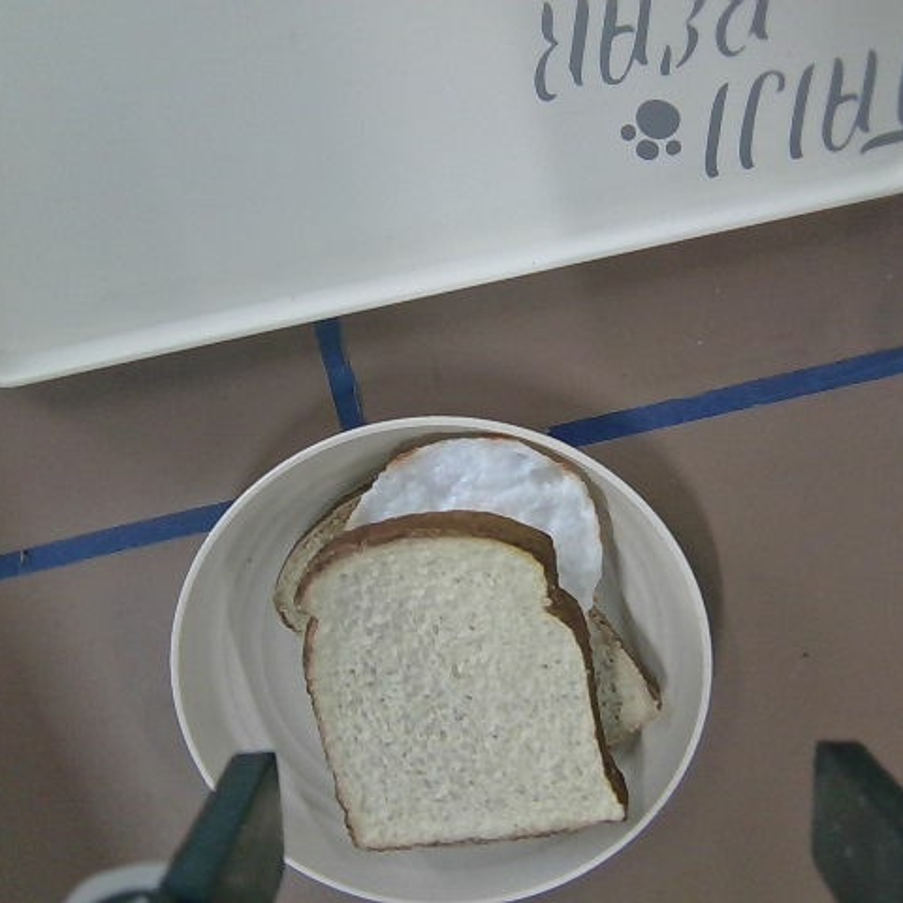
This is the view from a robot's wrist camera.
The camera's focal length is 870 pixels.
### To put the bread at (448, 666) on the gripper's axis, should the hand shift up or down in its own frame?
down

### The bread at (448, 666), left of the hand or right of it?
left

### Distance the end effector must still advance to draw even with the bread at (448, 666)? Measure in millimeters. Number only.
142

